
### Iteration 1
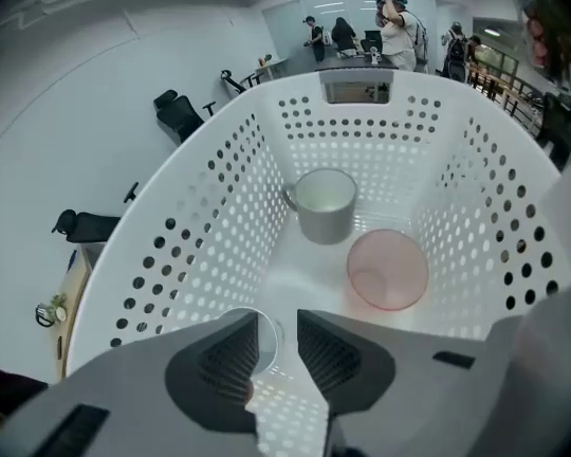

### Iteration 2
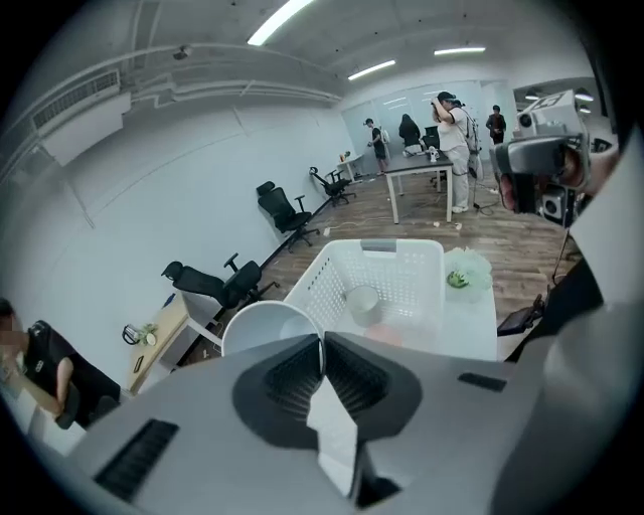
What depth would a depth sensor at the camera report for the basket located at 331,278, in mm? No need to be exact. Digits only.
399
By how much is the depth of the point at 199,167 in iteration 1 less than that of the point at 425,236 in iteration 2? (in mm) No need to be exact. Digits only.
1533
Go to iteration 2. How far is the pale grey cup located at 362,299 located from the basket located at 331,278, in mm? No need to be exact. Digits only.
95
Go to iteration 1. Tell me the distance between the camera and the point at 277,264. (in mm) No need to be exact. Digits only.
258
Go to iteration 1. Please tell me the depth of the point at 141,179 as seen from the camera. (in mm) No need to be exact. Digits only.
1532
